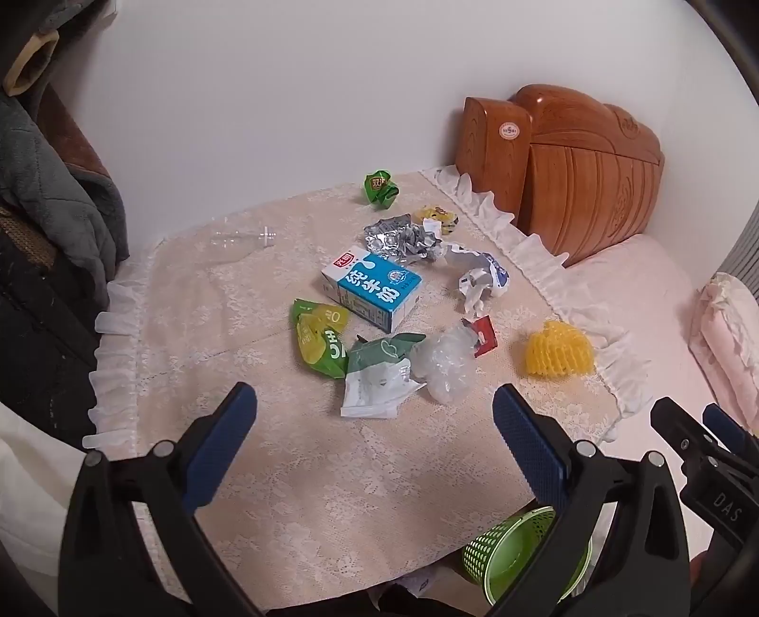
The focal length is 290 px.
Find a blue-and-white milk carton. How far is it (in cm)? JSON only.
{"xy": [375, 290], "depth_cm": 32.1}
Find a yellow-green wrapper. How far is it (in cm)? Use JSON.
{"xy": [318, 342], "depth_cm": 29.6}
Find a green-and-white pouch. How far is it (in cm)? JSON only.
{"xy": [380, 375], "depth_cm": 25.6}
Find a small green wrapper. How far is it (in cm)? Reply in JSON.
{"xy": [380, 189], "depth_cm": 45.6}
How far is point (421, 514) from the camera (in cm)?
21.5
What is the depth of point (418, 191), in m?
0.533
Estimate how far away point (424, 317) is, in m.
0.351
